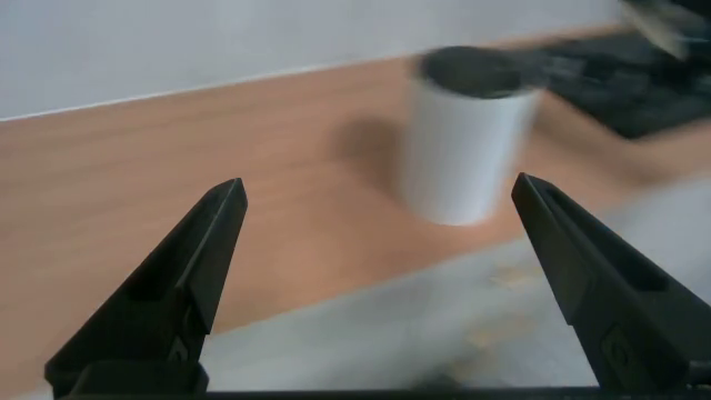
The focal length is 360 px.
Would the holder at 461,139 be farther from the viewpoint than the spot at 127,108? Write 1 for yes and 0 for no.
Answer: 0
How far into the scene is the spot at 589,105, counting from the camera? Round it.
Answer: Around 73 cm.
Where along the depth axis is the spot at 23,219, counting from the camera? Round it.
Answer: Around 51 cm.
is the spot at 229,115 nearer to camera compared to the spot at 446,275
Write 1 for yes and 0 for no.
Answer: 0
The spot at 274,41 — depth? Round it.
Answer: Around 79 cm.
